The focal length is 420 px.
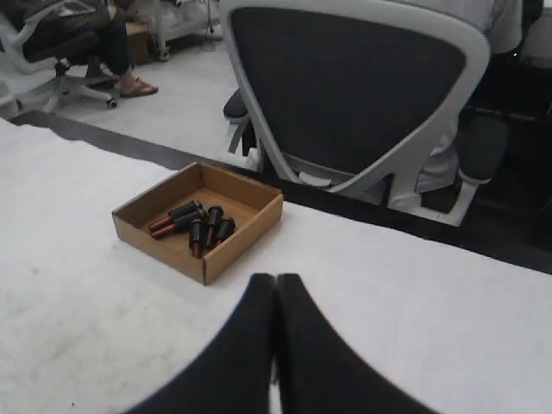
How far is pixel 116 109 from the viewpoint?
273.0cm

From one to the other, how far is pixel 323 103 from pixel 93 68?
105.17 inches

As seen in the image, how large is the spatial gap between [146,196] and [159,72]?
2.989 m

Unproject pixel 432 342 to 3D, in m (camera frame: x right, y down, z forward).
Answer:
(0.150, 0.150, 0.413)

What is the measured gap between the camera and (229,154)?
1075 millimetres

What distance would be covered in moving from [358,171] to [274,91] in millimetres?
231

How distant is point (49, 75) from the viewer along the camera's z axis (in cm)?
287.2

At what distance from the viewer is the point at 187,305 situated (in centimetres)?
45.0

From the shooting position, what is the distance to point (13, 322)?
0.432 meters

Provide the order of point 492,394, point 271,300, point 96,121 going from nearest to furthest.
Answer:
point 271,300
point 492,394
point 96,121

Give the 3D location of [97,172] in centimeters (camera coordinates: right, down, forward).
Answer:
(-28.7, -2.5, 67.5)

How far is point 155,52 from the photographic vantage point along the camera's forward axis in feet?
11.765

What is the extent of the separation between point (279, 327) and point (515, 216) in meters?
1.575

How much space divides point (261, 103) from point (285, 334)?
798 millimetres

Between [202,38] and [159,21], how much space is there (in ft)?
1.974

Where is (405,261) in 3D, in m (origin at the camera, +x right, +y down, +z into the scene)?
(0.153, 0.088, 0.507)

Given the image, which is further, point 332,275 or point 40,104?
point 40,104

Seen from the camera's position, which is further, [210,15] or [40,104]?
[210,15]

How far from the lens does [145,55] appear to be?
3.504 meters

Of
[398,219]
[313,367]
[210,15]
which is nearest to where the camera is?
[313,367]

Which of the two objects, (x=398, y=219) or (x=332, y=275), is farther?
(x=398, y=219)

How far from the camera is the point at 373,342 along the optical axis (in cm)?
41.3

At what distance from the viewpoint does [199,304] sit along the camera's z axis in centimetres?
45.2
